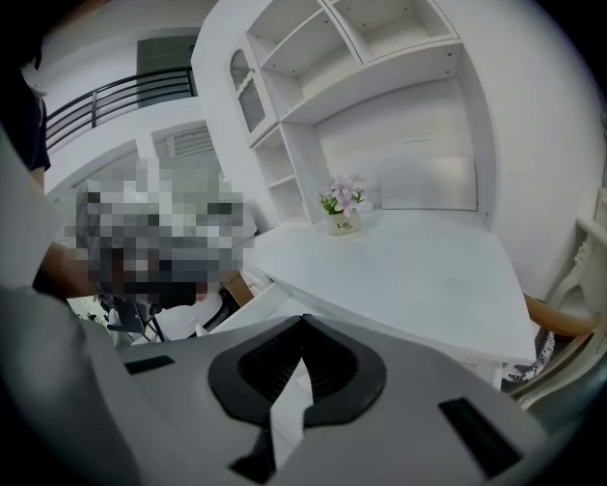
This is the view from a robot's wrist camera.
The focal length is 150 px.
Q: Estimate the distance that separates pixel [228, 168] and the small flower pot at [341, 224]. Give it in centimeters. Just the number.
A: 173.7
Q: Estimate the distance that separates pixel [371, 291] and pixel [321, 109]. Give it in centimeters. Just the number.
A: 70.9
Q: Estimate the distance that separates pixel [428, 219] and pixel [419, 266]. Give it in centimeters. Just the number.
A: 27.6
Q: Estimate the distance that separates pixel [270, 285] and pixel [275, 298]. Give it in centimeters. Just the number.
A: 4.4
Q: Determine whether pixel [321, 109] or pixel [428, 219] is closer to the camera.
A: pixel [428, 219]
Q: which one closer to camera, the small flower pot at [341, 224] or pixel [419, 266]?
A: pixel [419, 266]
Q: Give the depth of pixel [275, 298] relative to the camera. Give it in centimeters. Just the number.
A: 44.2
